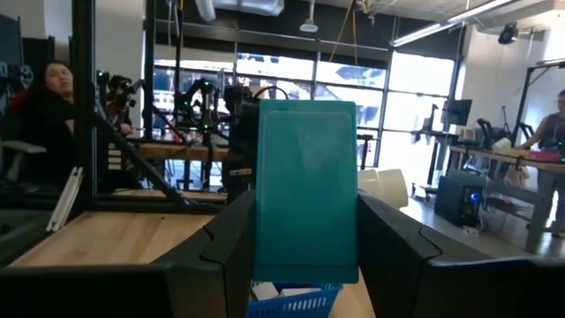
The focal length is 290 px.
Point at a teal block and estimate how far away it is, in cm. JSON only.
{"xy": [306, 159], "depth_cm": 10.1}
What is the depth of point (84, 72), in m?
0.630
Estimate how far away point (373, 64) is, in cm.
435.0
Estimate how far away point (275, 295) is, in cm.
38.5
